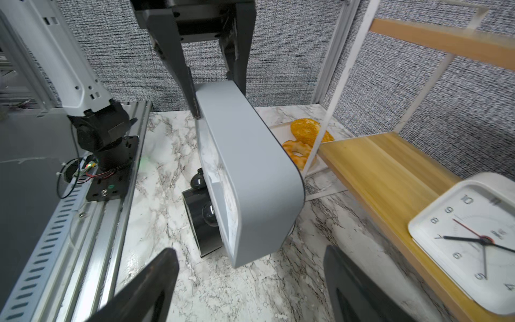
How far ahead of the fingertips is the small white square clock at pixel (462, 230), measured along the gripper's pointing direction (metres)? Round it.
0.07
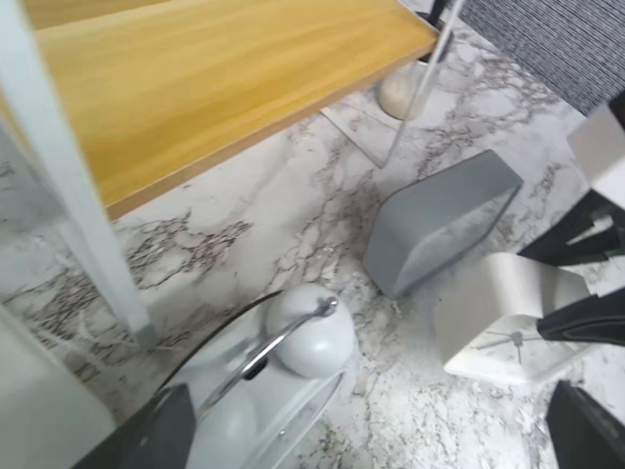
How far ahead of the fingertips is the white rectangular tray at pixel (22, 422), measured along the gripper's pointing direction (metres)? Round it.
0.08
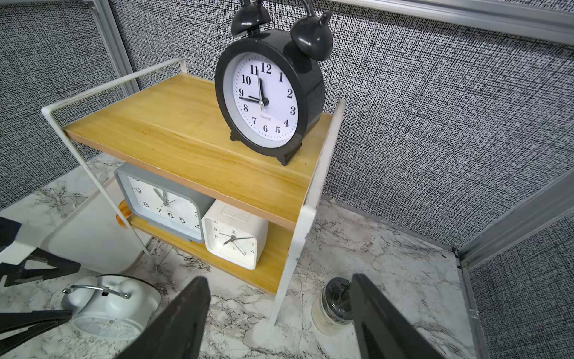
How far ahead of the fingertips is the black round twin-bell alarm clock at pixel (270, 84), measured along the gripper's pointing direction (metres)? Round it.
0.13
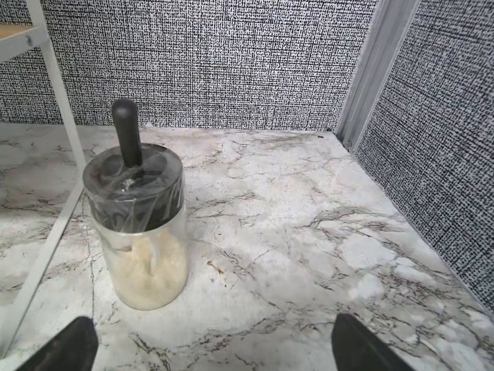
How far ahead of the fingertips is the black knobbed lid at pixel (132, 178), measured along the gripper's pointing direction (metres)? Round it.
0.07
